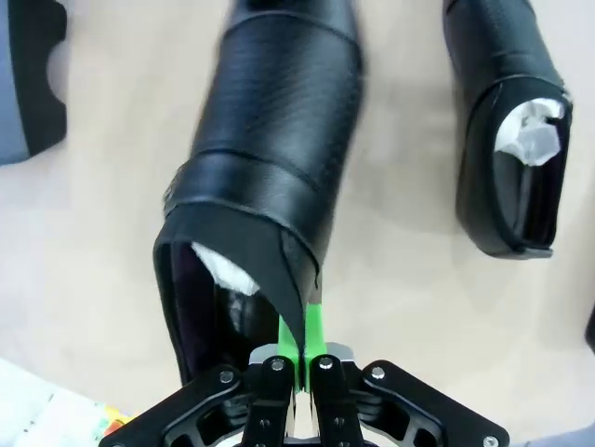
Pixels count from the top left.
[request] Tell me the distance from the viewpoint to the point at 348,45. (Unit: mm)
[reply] 130 millimetres
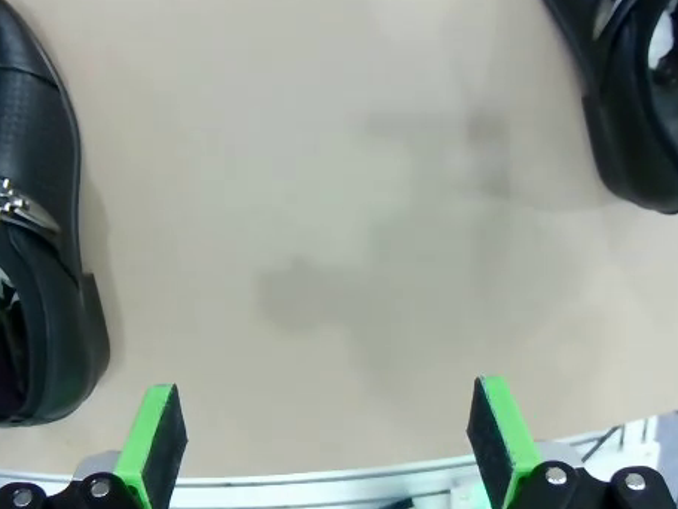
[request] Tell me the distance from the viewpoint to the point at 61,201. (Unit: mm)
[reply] 274 millimetres
